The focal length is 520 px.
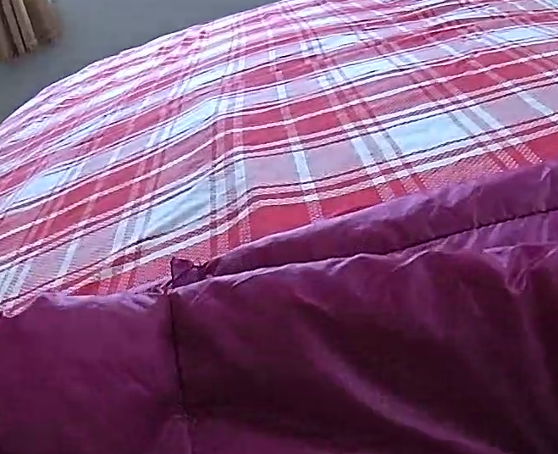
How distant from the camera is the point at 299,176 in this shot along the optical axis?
11.97 inches

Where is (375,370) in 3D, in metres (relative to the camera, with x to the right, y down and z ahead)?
(0.022, 0.034, 0.118)

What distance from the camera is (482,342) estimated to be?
0.358 feet

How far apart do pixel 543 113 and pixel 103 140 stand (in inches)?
16.33

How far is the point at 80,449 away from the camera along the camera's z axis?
131 millimetres

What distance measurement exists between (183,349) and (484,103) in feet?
0.926

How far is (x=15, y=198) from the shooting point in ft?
1.512

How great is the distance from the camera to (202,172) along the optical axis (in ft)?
1.153

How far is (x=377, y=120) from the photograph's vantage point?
0.347 meters

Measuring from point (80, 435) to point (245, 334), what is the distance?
0.189 feet

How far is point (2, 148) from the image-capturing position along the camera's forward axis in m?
0.711

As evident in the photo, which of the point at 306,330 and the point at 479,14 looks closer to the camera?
the point at 306,330

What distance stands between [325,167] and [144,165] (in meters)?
0.171

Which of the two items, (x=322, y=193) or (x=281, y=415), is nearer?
(x=281, y=415)

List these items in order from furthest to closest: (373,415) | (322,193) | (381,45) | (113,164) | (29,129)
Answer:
(29,129)
(381,45)
(113,164)
(322,193)
(373,415)

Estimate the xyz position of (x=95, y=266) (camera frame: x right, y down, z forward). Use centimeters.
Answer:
(-10.9, 2.0, 29.5)

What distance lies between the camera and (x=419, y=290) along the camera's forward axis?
11.7 cm

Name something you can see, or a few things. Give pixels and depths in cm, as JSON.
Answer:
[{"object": "plaid bedsheet", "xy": [362, 117], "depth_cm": 35.6}]
